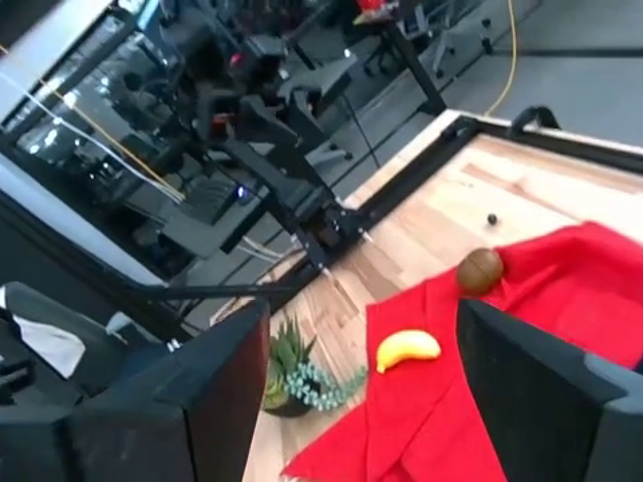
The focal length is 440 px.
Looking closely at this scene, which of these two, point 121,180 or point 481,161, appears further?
point 121,180

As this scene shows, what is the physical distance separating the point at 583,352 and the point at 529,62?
3.08 m

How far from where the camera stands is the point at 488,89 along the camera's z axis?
275.9cm

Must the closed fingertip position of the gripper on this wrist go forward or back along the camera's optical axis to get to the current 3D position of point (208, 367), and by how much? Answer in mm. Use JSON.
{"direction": "back", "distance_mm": 40}

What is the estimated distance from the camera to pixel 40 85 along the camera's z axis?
3.13 metres

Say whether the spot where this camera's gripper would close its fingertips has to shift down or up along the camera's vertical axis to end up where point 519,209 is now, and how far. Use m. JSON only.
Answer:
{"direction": "up", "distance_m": 0.066}

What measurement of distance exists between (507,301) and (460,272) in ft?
0.25

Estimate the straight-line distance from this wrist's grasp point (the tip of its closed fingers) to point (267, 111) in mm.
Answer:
494

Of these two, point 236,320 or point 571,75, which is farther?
point 571,75

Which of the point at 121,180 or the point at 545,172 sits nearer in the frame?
the point at 545,172

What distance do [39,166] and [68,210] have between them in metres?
0.40

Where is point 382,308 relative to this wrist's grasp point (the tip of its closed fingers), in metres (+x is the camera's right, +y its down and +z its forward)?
(0.085, 0.089, 0.580)

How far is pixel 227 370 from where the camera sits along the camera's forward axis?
0.07 meters

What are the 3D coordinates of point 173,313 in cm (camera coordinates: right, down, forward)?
(-28.5, 14.1, 83.8)

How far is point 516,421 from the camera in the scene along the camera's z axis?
0.252 ft

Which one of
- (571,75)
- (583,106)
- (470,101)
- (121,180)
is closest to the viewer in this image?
(583,106)

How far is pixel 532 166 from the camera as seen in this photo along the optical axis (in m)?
0.69

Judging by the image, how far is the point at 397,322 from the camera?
2.123ft

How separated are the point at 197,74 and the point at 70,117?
10.878ft

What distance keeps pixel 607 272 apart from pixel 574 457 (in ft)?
1.66

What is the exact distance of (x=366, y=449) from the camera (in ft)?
1.73

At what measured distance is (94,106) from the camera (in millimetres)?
3333

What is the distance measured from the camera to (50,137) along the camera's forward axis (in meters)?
3.31

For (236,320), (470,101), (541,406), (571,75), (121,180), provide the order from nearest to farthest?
1. (541,406)
2. (236,320)
3. (571,75)
4. (470,101)
5. (121,180)

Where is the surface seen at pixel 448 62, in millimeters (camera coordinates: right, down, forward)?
(1013, -1429, 3432)

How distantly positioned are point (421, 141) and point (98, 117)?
3184mm

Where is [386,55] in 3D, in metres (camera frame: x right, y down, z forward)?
(0.620, -1.761, 4.091)
